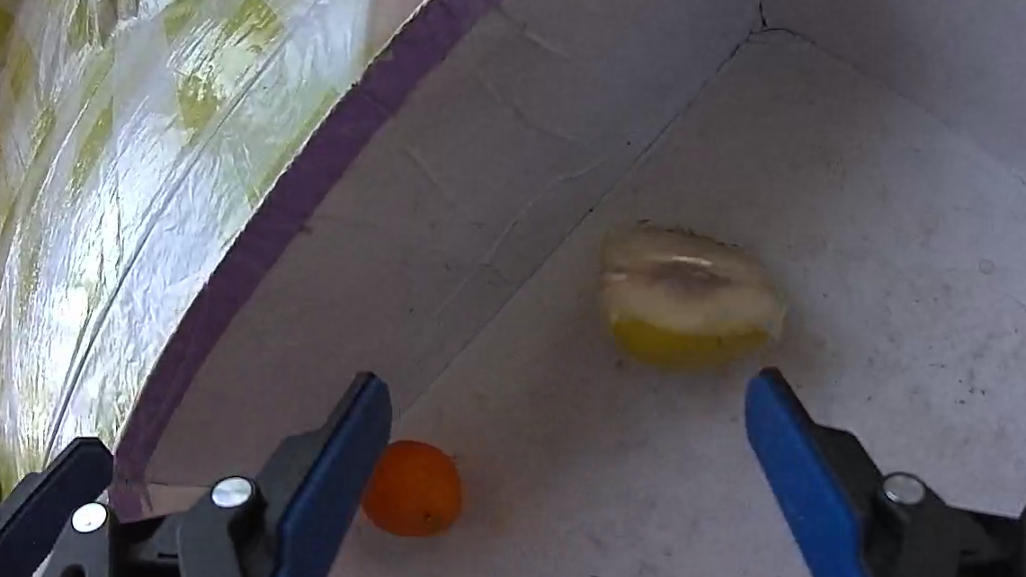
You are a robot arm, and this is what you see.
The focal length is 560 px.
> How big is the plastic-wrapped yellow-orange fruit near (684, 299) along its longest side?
2.3 inches
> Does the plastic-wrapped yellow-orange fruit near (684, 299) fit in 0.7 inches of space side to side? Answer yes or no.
no
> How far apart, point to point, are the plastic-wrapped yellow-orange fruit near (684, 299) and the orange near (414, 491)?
4.4 inches
